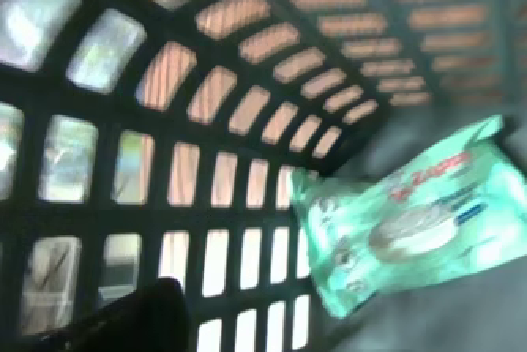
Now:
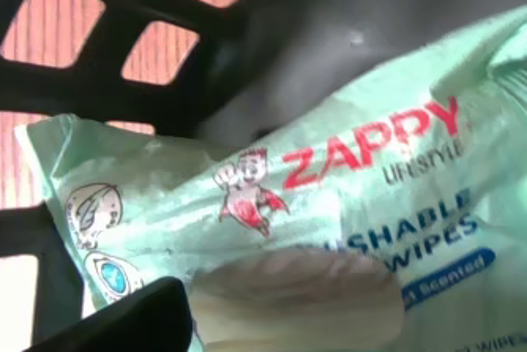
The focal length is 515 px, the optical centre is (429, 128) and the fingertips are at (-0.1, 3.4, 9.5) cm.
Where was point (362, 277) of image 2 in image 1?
[440, 215]
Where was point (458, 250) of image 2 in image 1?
[472, 204]
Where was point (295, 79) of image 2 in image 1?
[379, 150]
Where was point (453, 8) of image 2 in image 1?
[452, 118]
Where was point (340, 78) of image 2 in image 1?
[402, 148]
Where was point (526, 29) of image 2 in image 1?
[487, 127]
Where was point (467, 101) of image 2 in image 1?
[473, 152]
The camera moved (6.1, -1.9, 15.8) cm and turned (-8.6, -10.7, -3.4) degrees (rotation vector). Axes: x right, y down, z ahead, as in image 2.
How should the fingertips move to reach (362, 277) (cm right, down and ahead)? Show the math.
Match in image 1: (440, 215)
Lens distortion: small
With the camera's turn undone = (440, 215) rotated by (8.6, 10.7, 3.4) degrees = (534, 141)
Shift in x = 534 - 362 = 172 px
Pixels from centre = 534 - 429 = 105 px
Depth = (focal length × move right - pixels from centre × move ahead) / shift = (515 × 6.1 - 105 × 15.8) / 172 = (3141.5 - 1659) / 172 = 1482.5 / 172 = 8.6 cm
Right of the camera = (x - centre x) × depth / focal length = (362 - 429) × 8.6 / 515 = -1.1 cm
Down from the camera = (y - centre y) × depth / focal length = (277 - 128) × 8.6 / 515 = 2.5 cm
Offset = (right, down, depth) - fingertips = (-1.1, 2.5, 8.6) - (-0.1, 3.4, 9.5) = (-1.0, -0.9, -0.9) cm
Between the fingers? maybe
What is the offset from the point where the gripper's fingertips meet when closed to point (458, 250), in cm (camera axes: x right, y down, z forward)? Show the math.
Match in image 1: (472, 204)
Lens distortion: small
With the camera's turn undone = (472, 204) rotated by (8.6, 10.7, 3.4) degrees = (568, 133)
Shift in y = 133 - 250 = -117 px
Pixels from centre = 133 - 128 = 5 px
Depth = (focal length × move down - pixels from centre × move ahead) / shift = (515 × (-1.9) - 5 × 15.8) / (-117) = (-978.5 - 79) / (-117) = -1057.5 / (-117) = 9.0 cm
Right of the camera = (x - centre x) × depth / focal length = (458 - 429) × 9.0 / 515 = 0.5 cm
Down from the camera = (y - centre y) × depth / focal length = (250 - 128) × 9.0 / 515 = 2.1 cm
Offset = (right, down, depth) - fingertips = (0.5, 2.1, 9.0) - (-0.1, 3.4, 9.5) = (0.6, -1.3, -0.5) cm
Between the fingers? maybe
